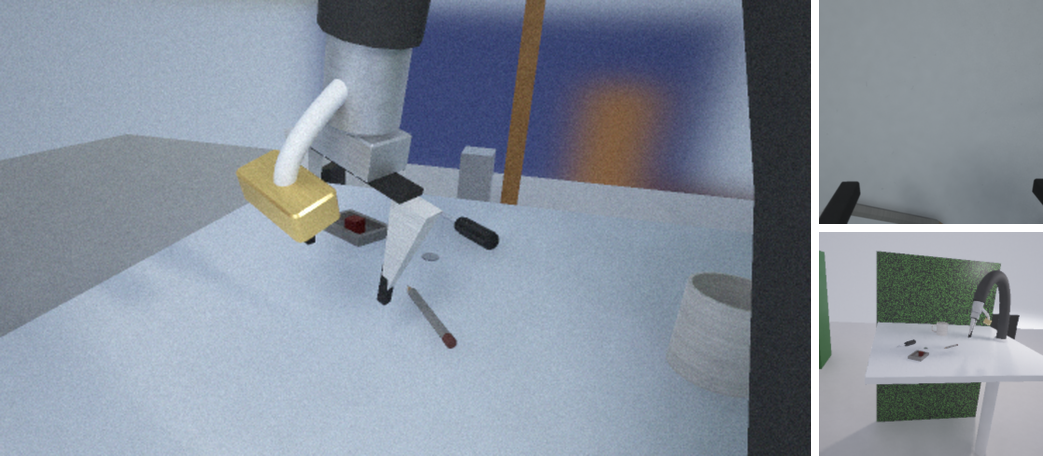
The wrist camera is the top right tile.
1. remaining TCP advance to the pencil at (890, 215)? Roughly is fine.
Looks like 7 cm.
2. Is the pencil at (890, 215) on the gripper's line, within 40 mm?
no
